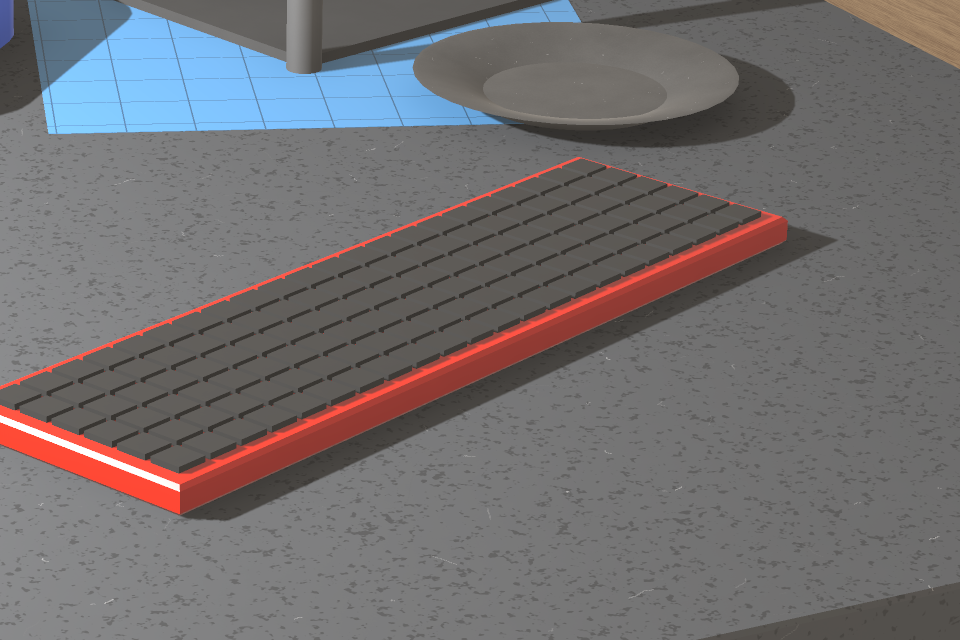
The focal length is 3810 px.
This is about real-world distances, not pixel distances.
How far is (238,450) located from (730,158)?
48.1cm

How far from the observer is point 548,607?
1.487 metres

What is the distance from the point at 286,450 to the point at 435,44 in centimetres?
54.2

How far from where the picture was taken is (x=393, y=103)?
2.046 meters

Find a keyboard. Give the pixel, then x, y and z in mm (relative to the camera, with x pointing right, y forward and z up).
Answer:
[371,332], at (-48, 1701, -6)

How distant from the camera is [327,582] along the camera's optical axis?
150.1 cm

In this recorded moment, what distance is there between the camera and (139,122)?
6.576ft

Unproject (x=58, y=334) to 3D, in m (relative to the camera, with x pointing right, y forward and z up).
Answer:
(-0.192, 1.730, -0.007)

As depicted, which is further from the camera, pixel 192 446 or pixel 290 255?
pixel 290 255

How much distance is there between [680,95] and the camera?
2.050 m

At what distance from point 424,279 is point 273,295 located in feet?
0.237

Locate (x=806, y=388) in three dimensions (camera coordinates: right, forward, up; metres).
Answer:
(0.146, 1.699, -0.031)

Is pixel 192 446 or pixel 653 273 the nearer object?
pixel 192 446

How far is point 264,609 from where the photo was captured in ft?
4.848

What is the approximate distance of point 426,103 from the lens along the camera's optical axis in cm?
204.8

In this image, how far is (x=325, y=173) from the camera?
194.1cm

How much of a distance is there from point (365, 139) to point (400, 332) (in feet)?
1.012
